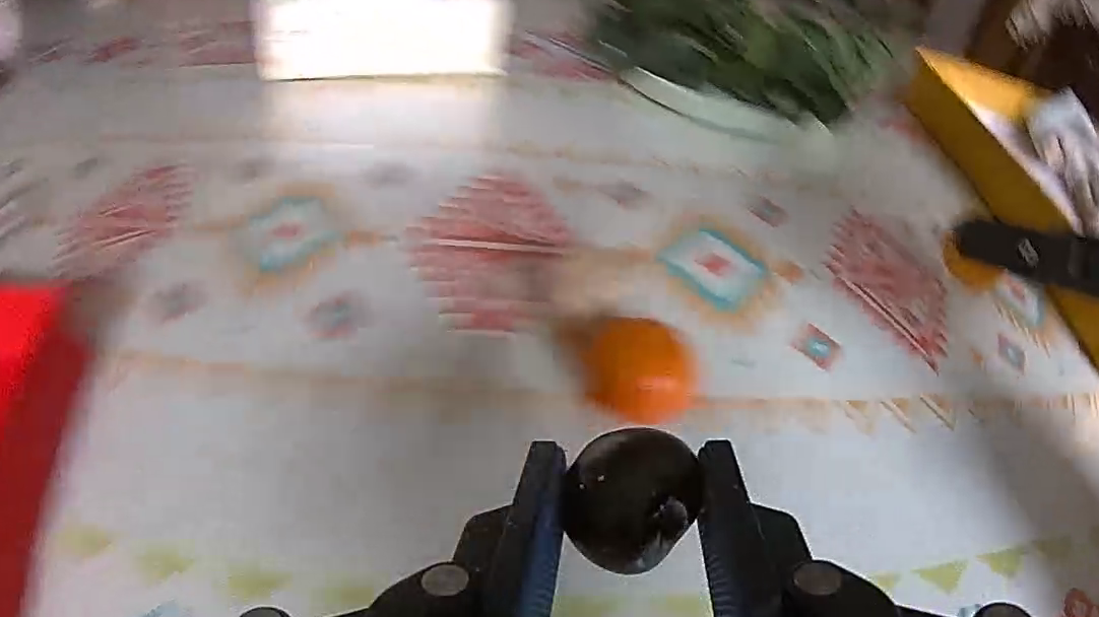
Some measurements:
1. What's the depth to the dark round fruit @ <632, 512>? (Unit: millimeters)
109 millimeters.
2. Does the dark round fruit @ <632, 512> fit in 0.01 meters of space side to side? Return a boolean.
False
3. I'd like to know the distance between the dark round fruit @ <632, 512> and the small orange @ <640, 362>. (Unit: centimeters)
8.2 centimeters.
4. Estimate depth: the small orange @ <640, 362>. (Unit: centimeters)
18.9 centimeters.
